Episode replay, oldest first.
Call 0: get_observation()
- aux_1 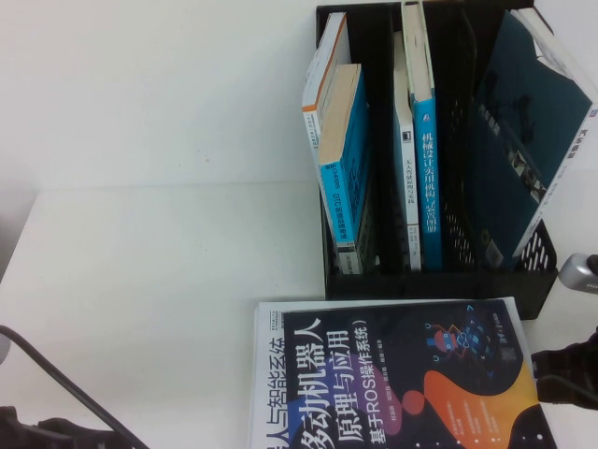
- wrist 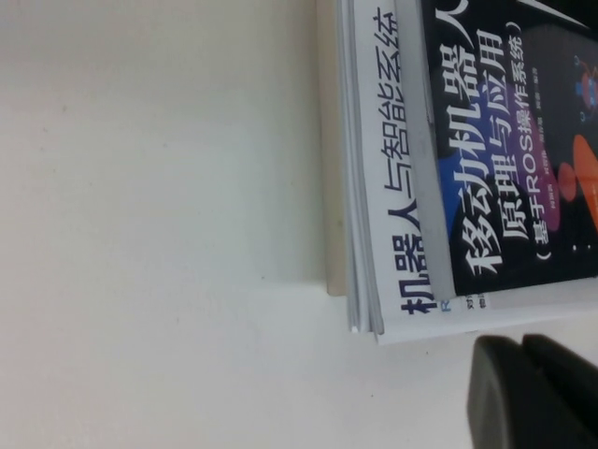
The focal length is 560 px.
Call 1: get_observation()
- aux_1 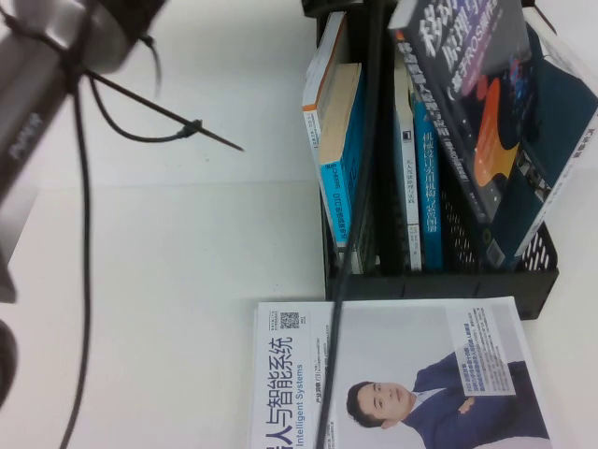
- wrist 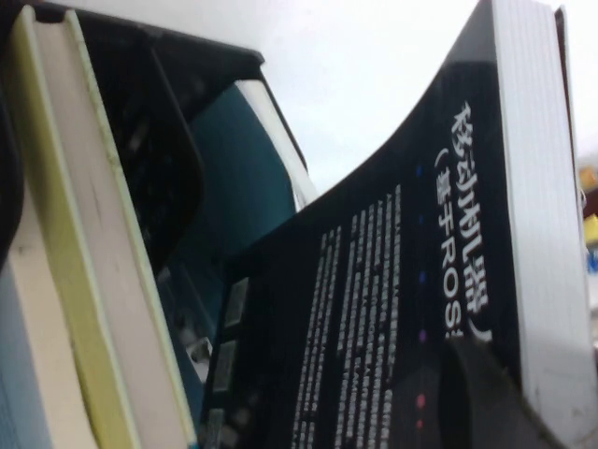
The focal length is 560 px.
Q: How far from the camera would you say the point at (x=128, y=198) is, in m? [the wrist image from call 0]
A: About 0.268m.
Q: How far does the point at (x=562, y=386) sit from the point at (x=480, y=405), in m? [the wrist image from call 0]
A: About 0.019m.
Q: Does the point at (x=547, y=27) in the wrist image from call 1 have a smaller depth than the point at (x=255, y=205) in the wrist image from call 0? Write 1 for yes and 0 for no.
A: 1
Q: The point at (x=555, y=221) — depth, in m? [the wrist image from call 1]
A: About 0.121m.
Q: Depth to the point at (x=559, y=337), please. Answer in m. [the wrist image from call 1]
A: About 0.110m.
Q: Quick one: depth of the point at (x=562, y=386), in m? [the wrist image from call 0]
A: About 0.091m.
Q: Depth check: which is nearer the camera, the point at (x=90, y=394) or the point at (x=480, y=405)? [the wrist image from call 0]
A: The point at (x=480, y=405).
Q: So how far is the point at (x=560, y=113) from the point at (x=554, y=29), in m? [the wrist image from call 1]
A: About 0.023m.
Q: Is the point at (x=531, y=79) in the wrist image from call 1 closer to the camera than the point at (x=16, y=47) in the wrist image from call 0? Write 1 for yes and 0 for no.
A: 1
